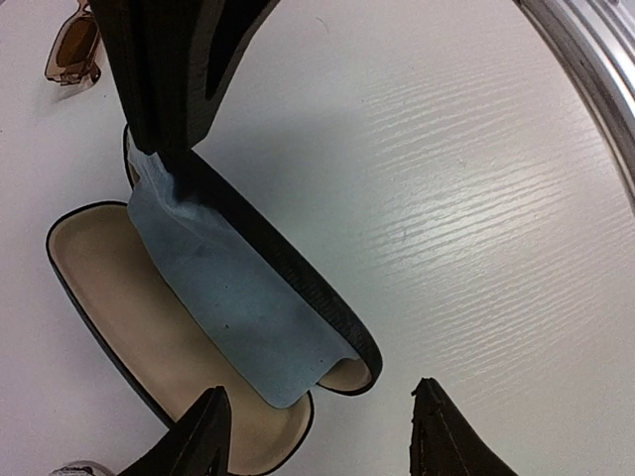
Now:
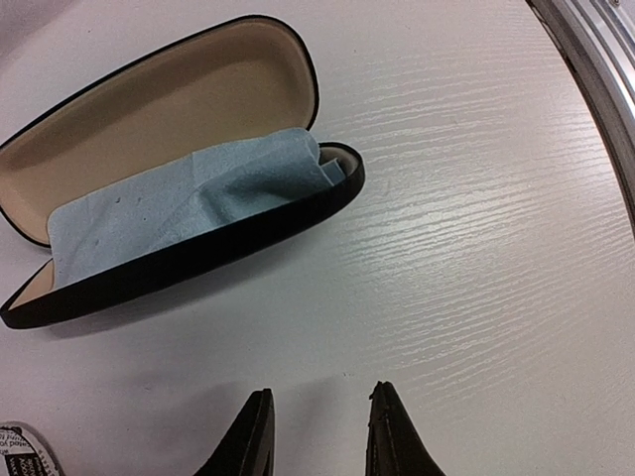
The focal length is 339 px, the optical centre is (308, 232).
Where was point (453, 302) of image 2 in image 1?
[471, 304]
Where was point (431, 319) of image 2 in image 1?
[450, 321]
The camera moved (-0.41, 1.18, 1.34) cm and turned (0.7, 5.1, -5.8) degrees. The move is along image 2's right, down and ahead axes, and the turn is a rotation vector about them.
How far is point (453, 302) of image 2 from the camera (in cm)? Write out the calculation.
In image 1: (471, 304)
Lens distortion: too large to triangulate
Depth ≈ 13.8 cm
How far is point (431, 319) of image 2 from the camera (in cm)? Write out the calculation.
In image 1: (450, 321)
Lens distortion: too large to triangulate
Depth ≈ 13.7 cm
